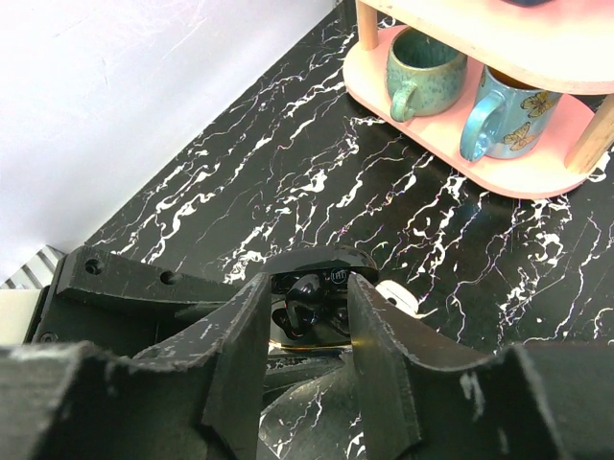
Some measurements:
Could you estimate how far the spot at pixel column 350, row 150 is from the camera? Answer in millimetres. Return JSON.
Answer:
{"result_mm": 557}
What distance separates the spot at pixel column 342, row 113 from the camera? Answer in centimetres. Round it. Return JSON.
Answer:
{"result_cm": 59}
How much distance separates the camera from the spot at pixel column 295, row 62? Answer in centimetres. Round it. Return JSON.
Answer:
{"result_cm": 67}
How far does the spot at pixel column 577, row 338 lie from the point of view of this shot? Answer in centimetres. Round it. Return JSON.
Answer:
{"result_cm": 39}
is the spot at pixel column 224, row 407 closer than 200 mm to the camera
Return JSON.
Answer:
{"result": true}
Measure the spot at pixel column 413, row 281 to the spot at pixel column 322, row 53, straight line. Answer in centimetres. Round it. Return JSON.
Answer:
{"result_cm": 45}
